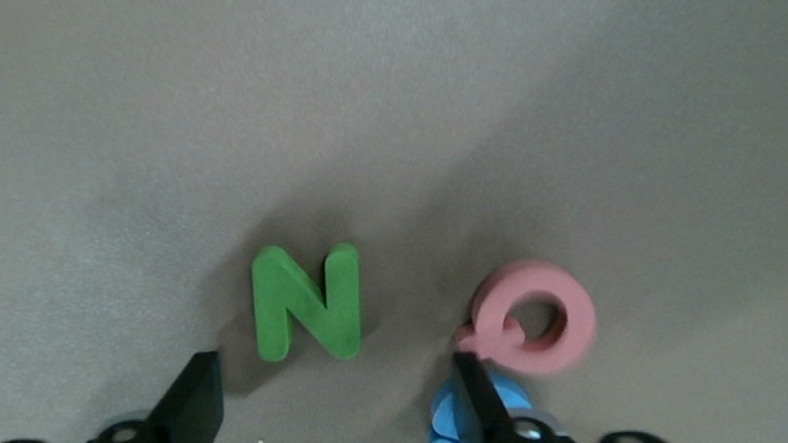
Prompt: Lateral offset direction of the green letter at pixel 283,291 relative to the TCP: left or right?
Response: left

